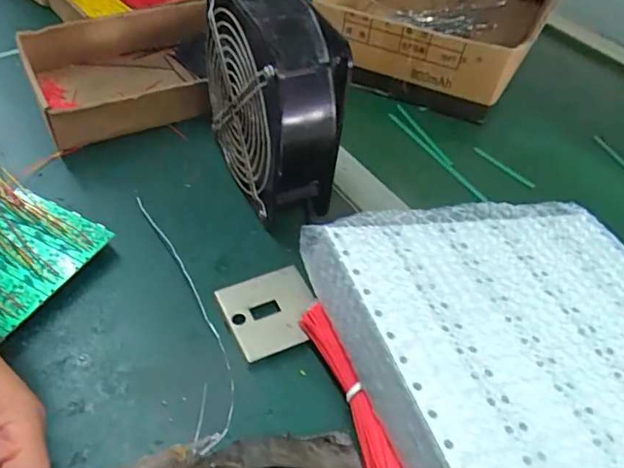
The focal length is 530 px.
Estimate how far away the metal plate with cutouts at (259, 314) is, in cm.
37.2
